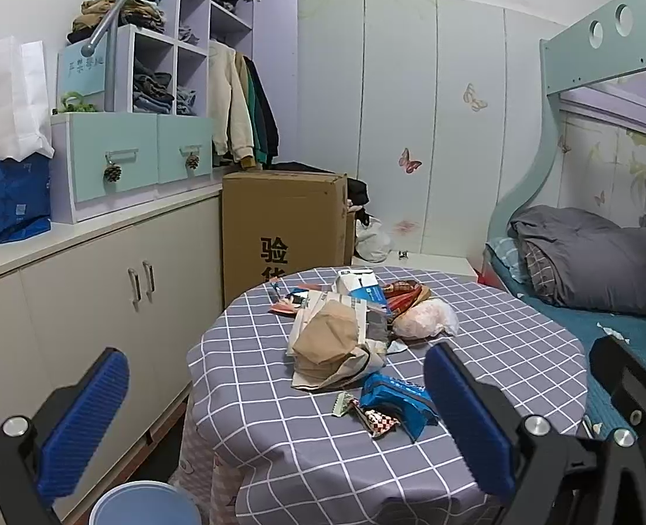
Q1. What distance is the spot at pixel <547, 98> from the camera at?
A. 504.0 cm B. 278.3 cm C. 153.7 cm D. 912.5 cm
A1. C

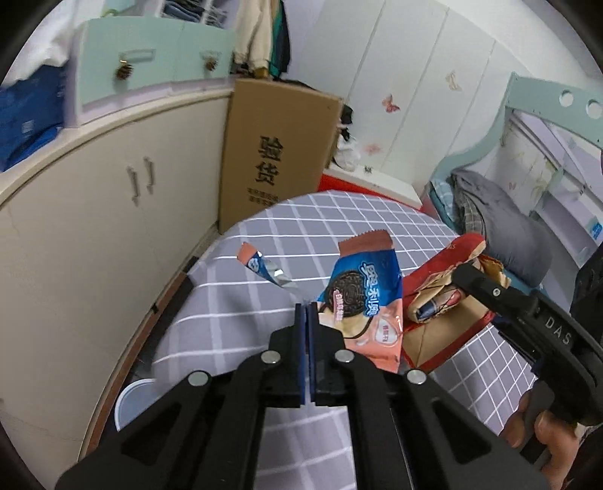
Q2. What distance is the spot at pixel <158, 97> from the camera at?
A. 75.4 cm B. 51.4 cm C. 35.1 cm
A2. B

